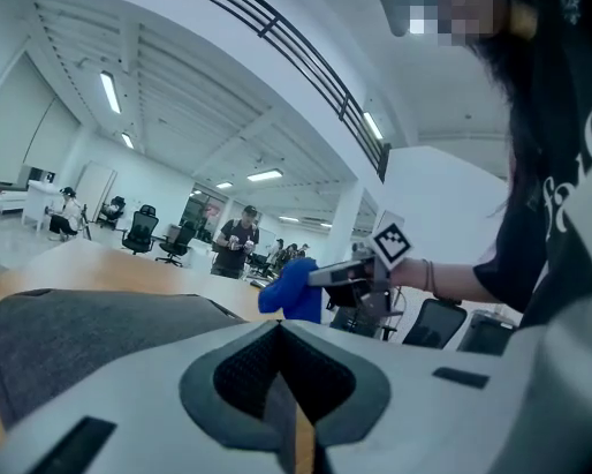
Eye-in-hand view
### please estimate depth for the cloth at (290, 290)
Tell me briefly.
0.30 m.

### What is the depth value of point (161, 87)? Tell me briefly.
Maybe 1.63 m.

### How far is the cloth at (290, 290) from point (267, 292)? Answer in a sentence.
It comes to 0.05 m.

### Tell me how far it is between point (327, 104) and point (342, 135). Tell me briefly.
About 0.47 m.

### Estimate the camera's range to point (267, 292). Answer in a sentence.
I'd say 0.31 m.

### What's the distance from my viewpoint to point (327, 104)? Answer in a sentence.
It's roughly 1.99 m from the lens.

